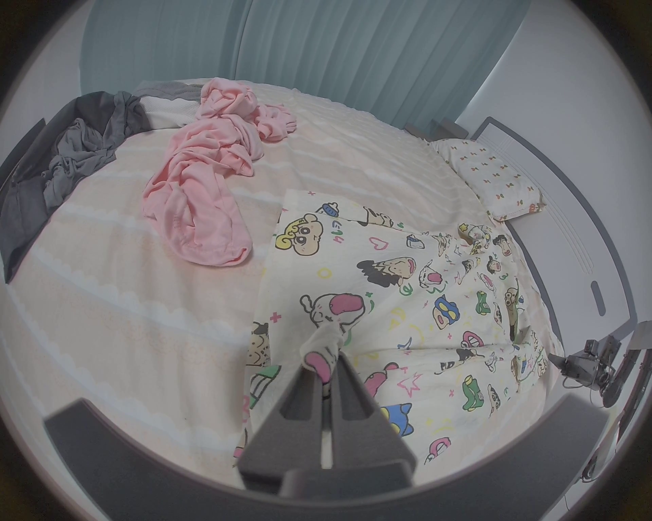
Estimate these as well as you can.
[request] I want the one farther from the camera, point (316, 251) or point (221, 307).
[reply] point (316, 251)
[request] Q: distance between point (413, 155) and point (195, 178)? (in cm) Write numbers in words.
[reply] seventy centimetres
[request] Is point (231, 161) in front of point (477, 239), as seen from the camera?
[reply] yes
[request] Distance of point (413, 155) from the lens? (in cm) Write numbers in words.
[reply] fifty-seven centimetres
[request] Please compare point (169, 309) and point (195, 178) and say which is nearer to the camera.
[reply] point (169, 309)
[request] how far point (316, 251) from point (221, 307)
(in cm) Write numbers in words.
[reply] nine centimetres
